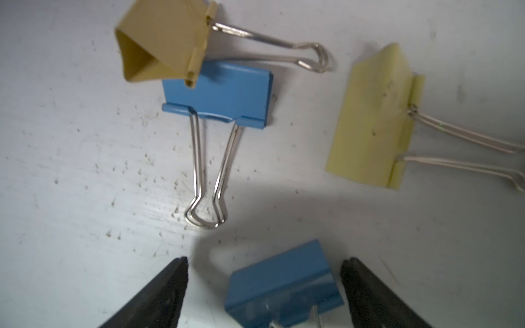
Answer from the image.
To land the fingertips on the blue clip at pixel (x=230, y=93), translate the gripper 1.6cm to the left, 7.7cm up and 2.5cm forward.
